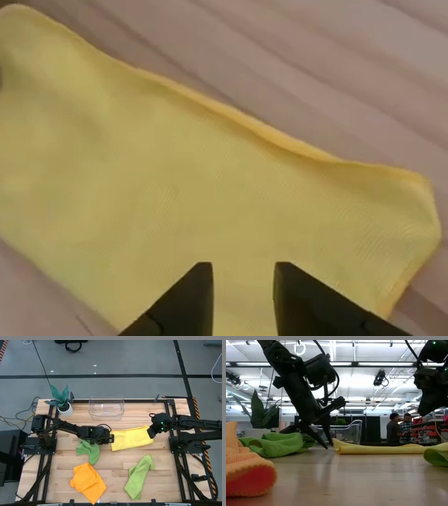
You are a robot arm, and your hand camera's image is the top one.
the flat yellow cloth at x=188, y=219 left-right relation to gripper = left
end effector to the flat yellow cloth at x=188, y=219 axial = 0.125 metres
